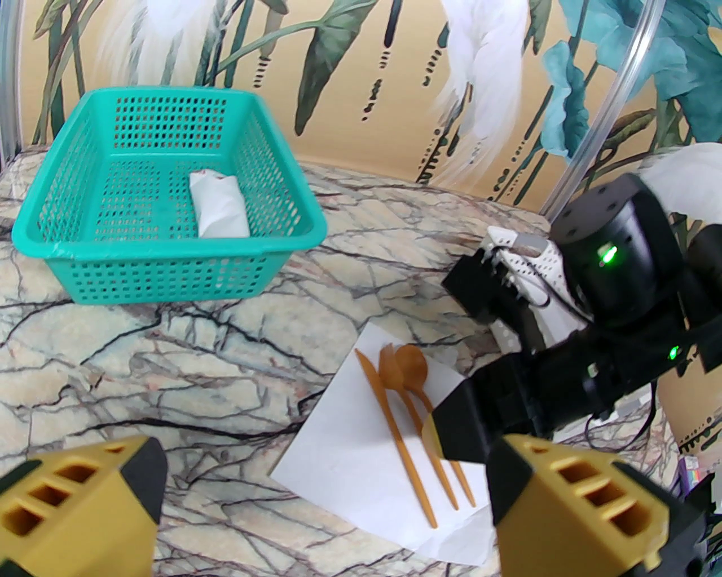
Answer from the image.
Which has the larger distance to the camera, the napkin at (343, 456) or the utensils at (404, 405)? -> the utensils
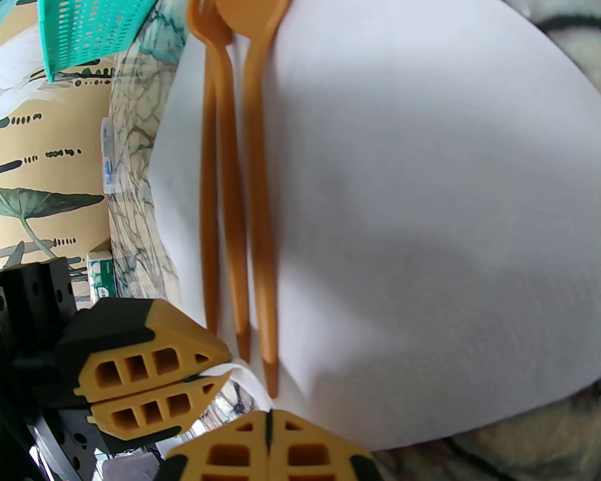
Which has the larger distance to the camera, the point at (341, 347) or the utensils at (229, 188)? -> the utensils at (229, 188)
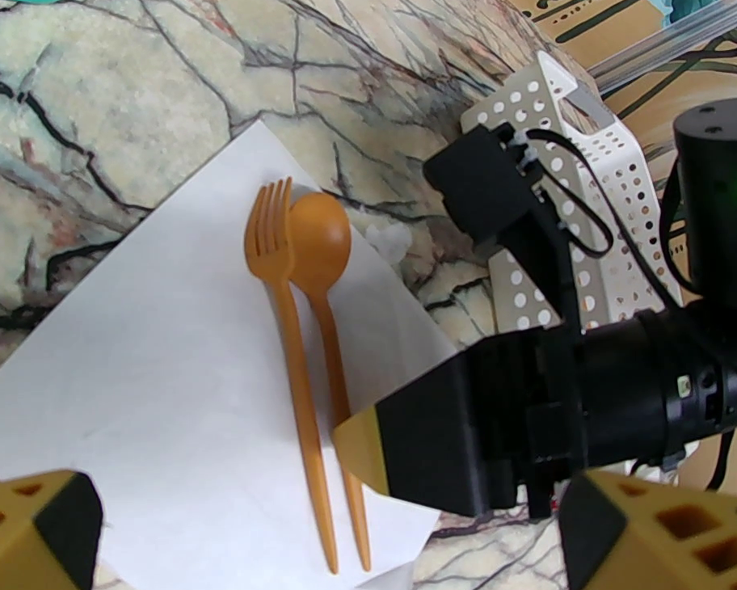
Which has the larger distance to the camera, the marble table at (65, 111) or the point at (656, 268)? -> the point at (656, 268)
